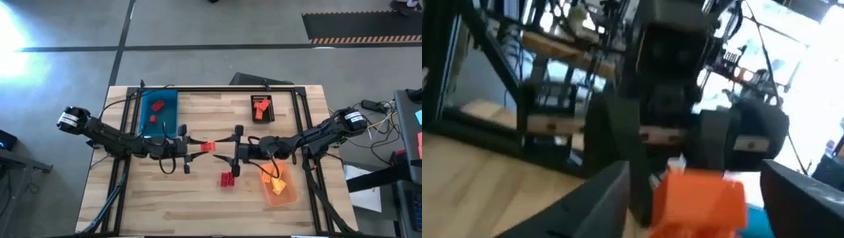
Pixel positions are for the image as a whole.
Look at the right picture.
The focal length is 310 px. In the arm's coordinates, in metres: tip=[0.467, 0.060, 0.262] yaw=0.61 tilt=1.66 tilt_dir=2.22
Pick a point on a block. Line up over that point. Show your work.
Block: at (698, 208)
Where the gripper would land: (690, 202)
Offset right in the image ≈ 0.004 m
Offset up in the image ≈ 0.000 m
Image right, in the arm's axes = (cos(yaw), sin(yaw)) = (cos(0.61), sin(0.61)) = (0.820, 0.573)
Image up, in the arm's axes = (-sin(yaw), cos(yaw)) = (-0.573, 0.820)
Move = offset right · image right + offset up · image up = 0.004 · (0.820, 0.573) + 0.000 · (-0.573, 0.820) = (0.003, 0.002) m
New position = tip + move = (0.467, 0.060) + (0.003, 0.002) = (0.470, 0.062) m
Distance to move = √(0.003² + 0.002²) = 0.004 m
Lined up before moving (within 0.02 m)? 0.004 < 0.02, so yes
